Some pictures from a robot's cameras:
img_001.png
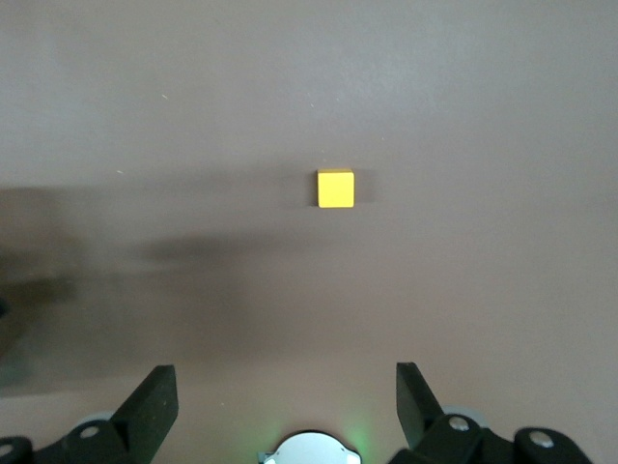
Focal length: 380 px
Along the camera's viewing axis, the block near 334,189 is 54.8 centimetres out.
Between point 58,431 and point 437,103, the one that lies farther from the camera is point 58,431.
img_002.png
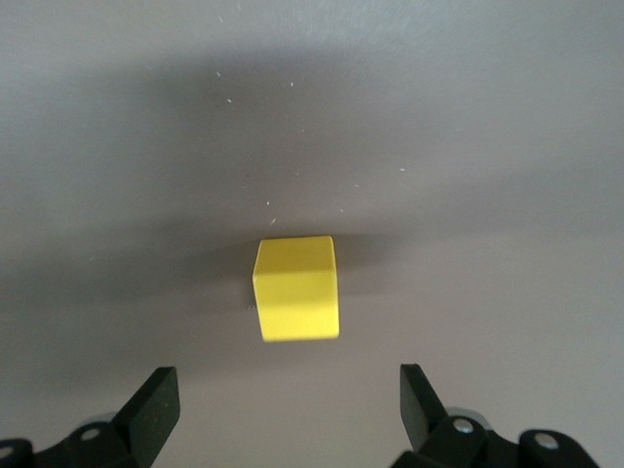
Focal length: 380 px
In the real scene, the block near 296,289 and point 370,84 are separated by 13.2 centimetres, point to point.
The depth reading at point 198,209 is 26.0 centimetres.
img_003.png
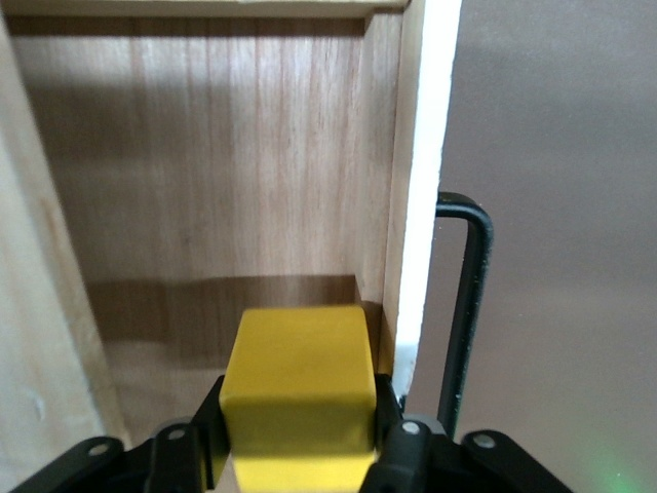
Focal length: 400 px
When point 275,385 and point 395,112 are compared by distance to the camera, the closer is point 275,385.
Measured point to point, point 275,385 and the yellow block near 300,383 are 0.9 centimetres apart.
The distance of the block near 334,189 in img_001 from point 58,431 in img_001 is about 73.0 centimetres.
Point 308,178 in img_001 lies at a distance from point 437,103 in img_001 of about 21.9 centimetres.
